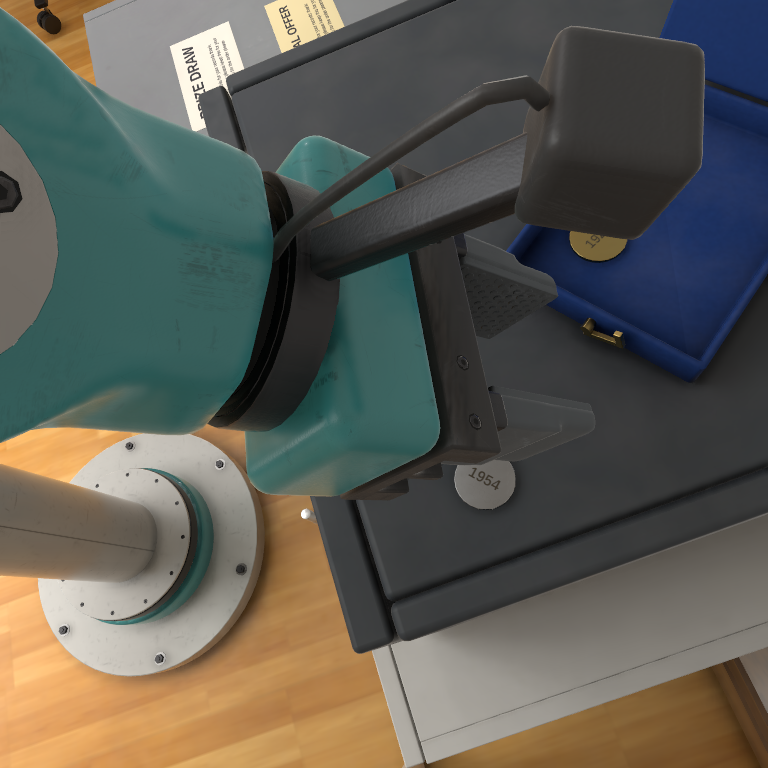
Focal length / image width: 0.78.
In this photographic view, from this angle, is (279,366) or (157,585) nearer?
(279,366)

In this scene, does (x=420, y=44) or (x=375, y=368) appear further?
(x=420, y=44)

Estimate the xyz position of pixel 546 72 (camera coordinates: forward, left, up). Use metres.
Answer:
(0.098, -0.026, 0.050)

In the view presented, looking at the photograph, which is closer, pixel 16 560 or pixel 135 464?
pixel 16 560

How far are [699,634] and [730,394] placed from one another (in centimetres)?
32.8

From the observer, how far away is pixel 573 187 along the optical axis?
9.7cm

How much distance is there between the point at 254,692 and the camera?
1.275 m

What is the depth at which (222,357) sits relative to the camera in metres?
0.129

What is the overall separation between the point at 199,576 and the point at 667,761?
38.33 inches

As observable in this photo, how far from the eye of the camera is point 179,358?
124mm

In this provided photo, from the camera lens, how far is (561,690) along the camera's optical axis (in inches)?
21.43

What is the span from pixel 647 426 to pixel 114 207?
0.283m

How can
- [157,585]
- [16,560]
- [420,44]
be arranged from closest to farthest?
[420,44] → [16,560] → [157,585]

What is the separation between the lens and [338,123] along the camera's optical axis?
1.396ft

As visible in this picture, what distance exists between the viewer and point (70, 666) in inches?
53.83

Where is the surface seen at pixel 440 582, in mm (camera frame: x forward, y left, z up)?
(311, -29, -101)

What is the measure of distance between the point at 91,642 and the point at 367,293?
1.457 meters

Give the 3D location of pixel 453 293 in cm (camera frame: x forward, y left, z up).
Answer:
(18.2, -2.1, 2.7)

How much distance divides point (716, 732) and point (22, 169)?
137.5 cm

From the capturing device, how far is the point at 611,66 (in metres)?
0.092

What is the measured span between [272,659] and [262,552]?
222 millimetres

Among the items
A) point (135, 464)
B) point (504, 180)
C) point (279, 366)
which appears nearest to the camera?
point (504, 180)

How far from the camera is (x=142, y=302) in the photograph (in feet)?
0.380
